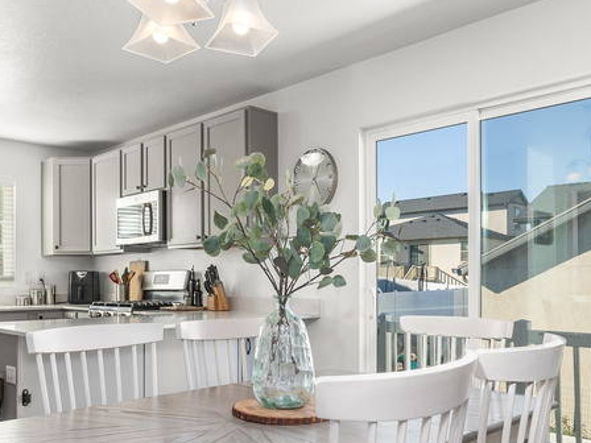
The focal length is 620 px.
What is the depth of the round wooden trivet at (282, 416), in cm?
160.7
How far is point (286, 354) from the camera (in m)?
1.688
